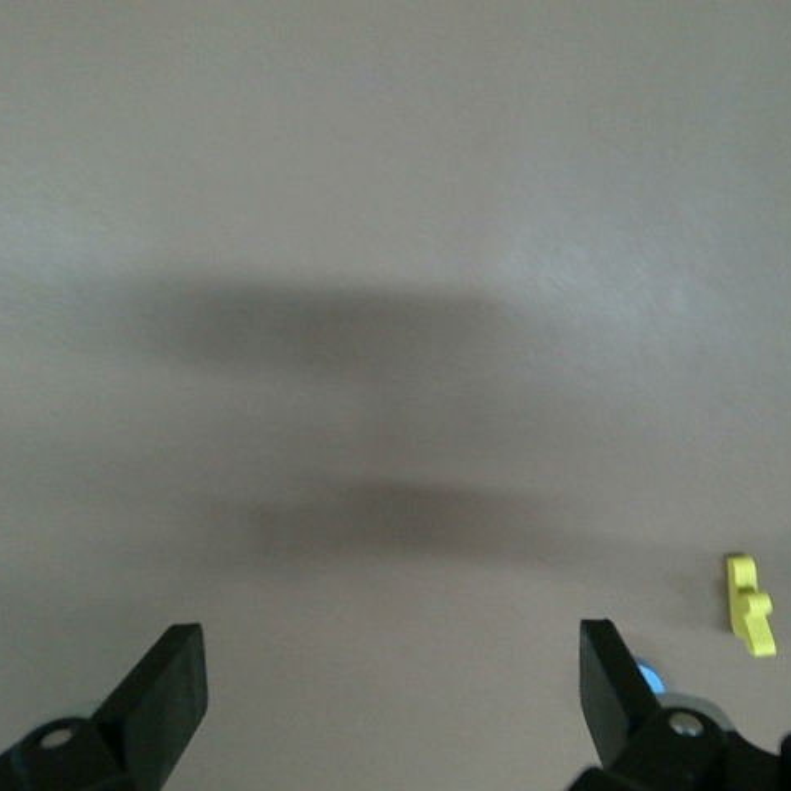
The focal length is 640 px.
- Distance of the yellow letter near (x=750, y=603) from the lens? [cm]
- about 24.6 centimeters
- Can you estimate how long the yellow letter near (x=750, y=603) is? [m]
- about 0.039 meters
